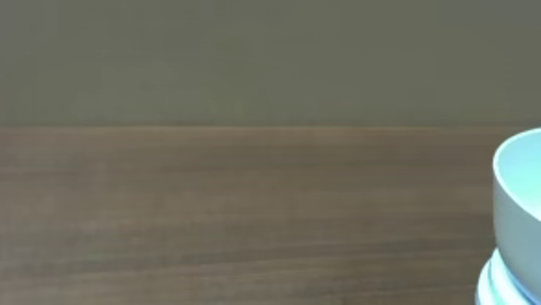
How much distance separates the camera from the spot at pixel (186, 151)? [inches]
22.3 inches
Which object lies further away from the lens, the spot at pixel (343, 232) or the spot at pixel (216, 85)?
the spot at pixel (216, 85)
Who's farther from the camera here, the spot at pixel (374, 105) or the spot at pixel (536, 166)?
the spot at pixel (374, 105)
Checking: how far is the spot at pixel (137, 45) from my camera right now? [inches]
23.3 inches
